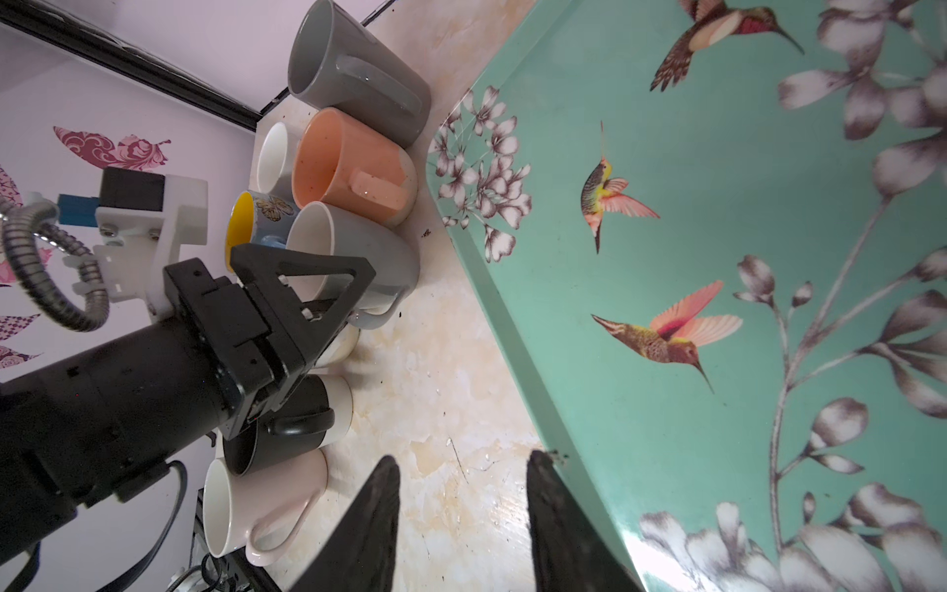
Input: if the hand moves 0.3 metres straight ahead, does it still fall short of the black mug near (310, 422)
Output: Nope
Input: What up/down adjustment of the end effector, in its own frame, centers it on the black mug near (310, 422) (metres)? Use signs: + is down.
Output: +0.151
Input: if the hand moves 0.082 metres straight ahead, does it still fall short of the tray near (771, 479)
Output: Nope
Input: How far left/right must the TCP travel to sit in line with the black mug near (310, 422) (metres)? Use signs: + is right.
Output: -0.129
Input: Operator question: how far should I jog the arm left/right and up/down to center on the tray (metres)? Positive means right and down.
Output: (+0.146, +0.059)
